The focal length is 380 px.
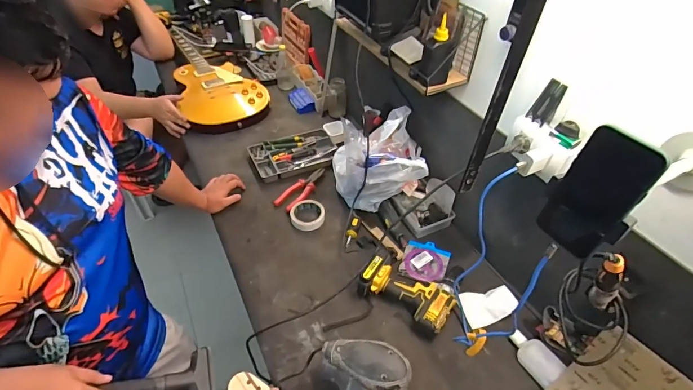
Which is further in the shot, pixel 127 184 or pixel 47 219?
pixel 127 184

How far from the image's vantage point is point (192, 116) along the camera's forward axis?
1311mm

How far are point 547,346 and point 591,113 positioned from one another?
18.28 inches

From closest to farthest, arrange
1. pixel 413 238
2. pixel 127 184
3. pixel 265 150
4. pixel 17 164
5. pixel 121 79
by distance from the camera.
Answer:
1. pixel 17 164
2. pixel 127 184
3. pixel 413 238
4. pixel 265 150
5. pixel 121 79

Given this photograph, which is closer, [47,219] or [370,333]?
[47,219]

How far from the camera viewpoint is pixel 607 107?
2.012ft

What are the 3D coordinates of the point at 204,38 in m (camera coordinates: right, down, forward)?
(-0.682, -0.753, 1.812)

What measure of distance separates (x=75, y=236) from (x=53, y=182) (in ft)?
0.284

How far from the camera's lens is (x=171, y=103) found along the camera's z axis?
1325mm

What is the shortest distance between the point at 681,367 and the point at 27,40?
3.276ft

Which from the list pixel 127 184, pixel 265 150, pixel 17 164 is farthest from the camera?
pixel 265 150

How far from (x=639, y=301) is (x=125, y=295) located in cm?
90.1

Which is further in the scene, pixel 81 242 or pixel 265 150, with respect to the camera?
pixel 265 150

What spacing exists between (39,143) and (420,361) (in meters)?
0.758

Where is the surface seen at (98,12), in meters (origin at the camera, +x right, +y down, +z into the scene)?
(-0.966, -0.713, 1.474)

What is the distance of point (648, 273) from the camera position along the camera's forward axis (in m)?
0.617

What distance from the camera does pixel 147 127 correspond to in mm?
1607

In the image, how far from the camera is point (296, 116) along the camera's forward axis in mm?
1454

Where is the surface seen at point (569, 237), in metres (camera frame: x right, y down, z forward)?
(0.265, 0.051, 0.449)

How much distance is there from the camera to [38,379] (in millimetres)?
539

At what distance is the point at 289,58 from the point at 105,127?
1151mm

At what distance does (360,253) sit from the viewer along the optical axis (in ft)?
3.168

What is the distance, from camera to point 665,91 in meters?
0.543
